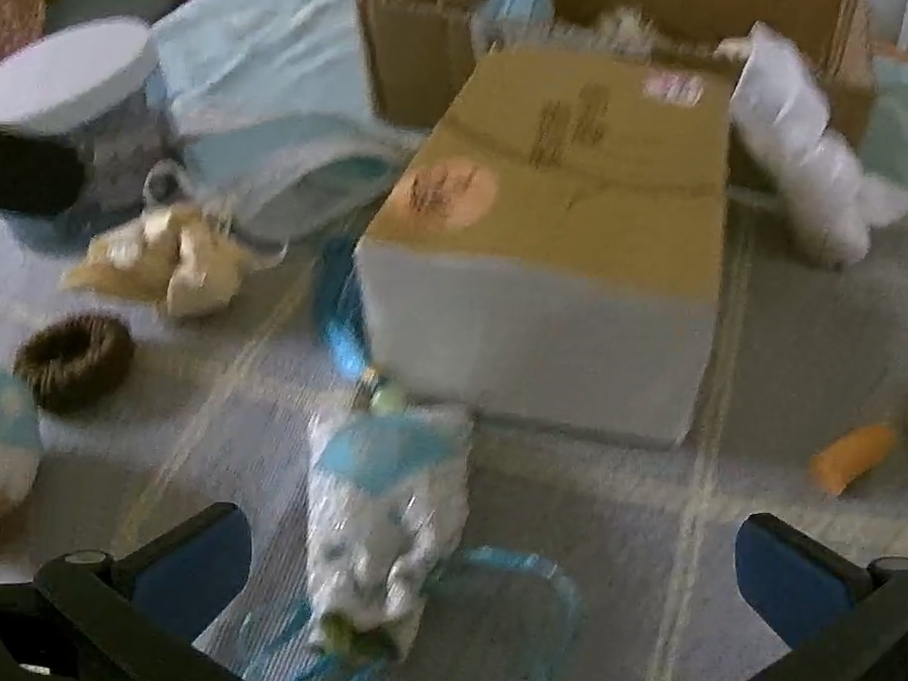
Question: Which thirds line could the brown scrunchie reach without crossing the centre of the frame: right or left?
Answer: left

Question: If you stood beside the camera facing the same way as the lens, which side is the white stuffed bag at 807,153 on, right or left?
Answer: right

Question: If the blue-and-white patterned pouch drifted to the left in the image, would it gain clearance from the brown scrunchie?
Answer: no

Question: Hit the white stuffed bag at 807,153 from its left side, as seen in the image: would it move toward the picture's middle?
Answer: no

